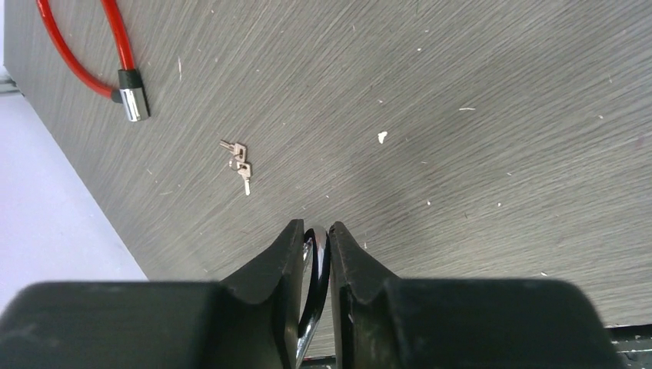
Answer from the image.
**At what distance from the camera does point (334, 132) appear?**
281 mm

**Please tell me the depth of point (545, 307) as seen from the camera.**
33 mm

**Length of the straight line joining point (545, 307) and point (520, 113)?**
205 mm

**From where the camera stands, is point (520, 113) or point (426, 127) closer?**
Point (520, 113)

